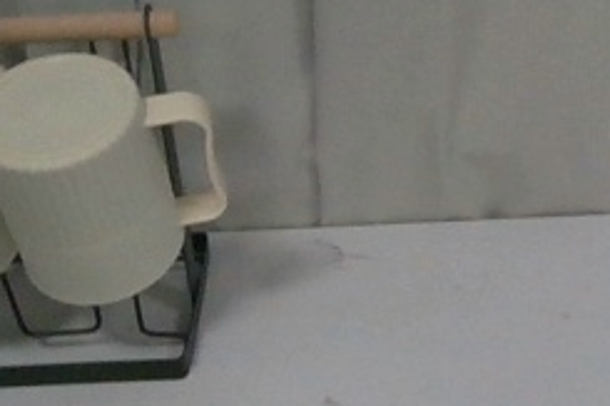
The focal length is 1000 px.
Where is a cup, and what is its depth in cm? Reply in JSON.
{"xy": [61, 130], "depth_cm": 42.4}
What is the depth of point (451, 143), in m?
0.601
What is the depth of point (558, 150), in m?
0.608
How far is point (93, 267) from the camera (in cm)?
46.0
